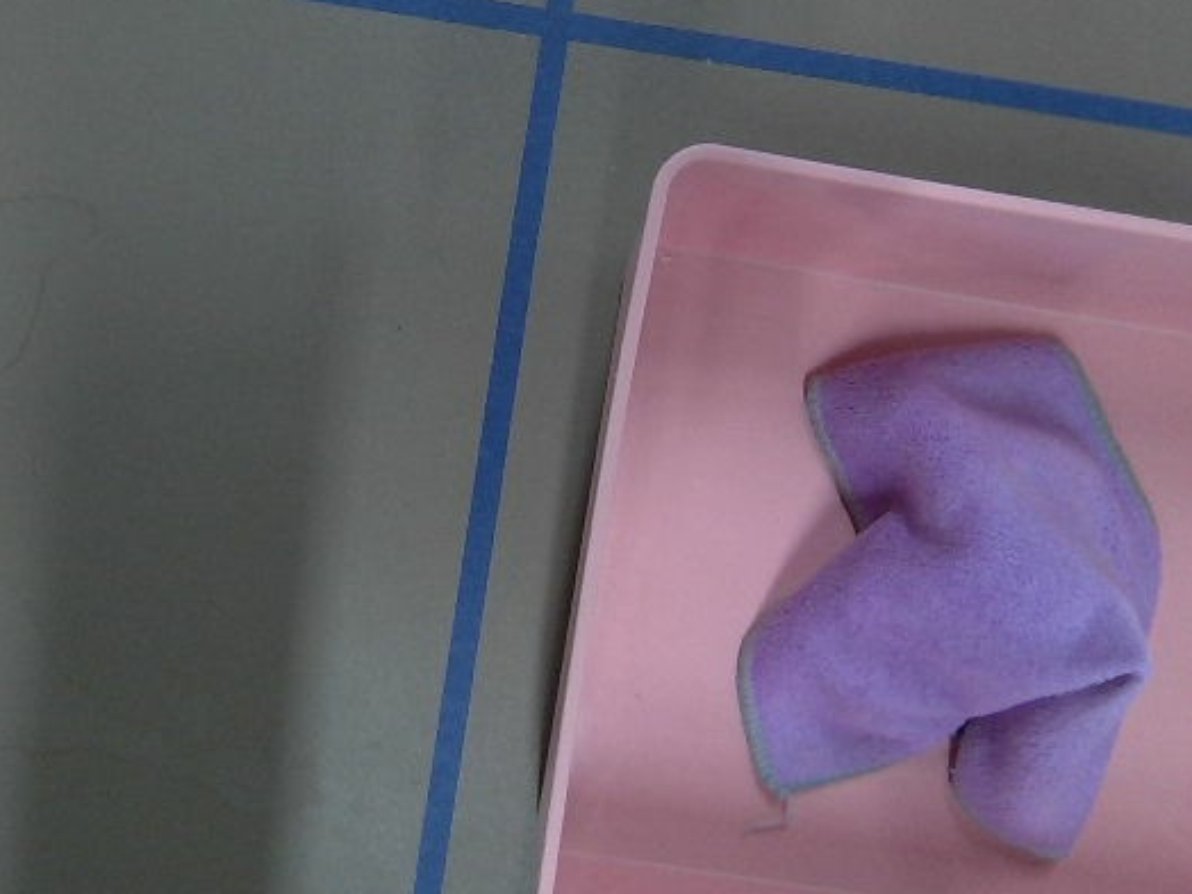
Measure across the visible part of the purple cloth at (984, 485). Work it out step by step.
Physical span: about 14.7 cm
Opposite edges: (923, 751), (1019, 339)
Span in the image = sqrt((1019 - 923)^2 + (751 - 339)^2) = 423 px
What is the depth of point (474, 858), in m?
0.381
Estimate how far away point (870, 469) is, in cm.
35.9
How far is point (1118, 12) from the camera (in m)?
0.387
